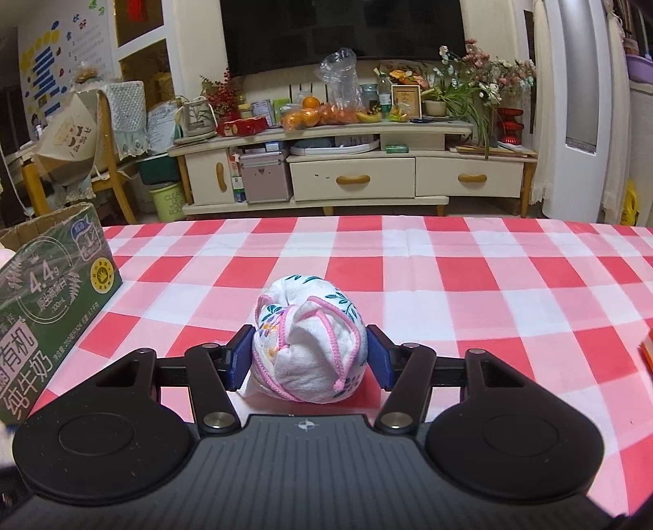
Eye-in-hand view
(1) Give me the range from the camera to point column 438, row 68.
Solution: 102.2 centimetres
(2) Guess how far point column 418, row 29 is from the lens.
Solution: 93.2 centimetres
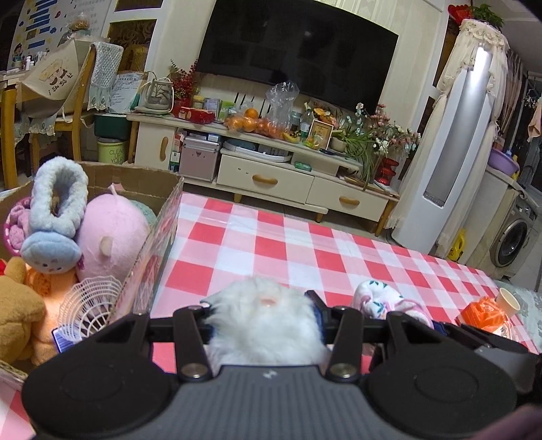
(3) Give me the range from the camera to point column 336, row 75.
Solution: 116.0 centimetres
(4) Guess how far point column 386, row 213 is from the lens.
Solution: 136.2 centimetres
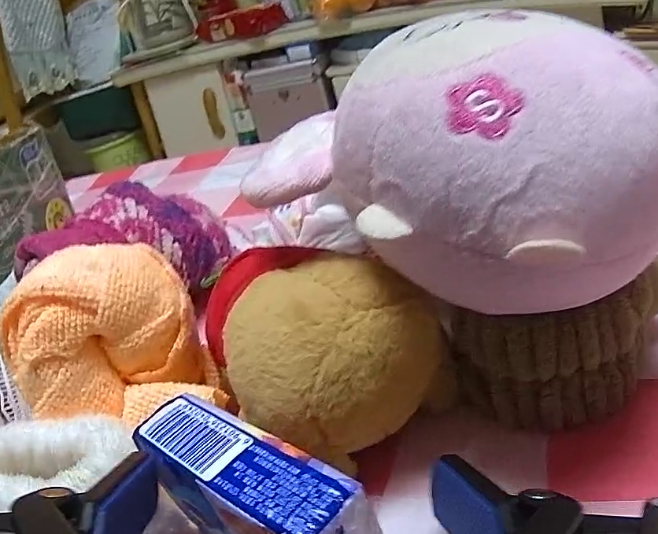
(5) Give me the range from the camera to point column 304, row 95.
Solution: 132.1 centimetres
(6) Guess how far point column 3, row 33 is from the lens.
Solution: 123.9 centimetres
